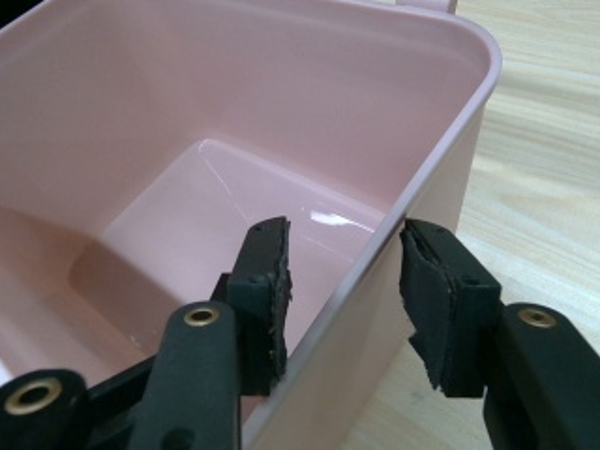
For pixel 317,374 versus pixel 90,53, closer to the camera is pixel 317,374.
As for pixel 450,360 and pixel 570,314, the farther away is pixel 570,314.
The range offset of pixel 85,45 beyond pixel 325,366 is 13.6 cm.
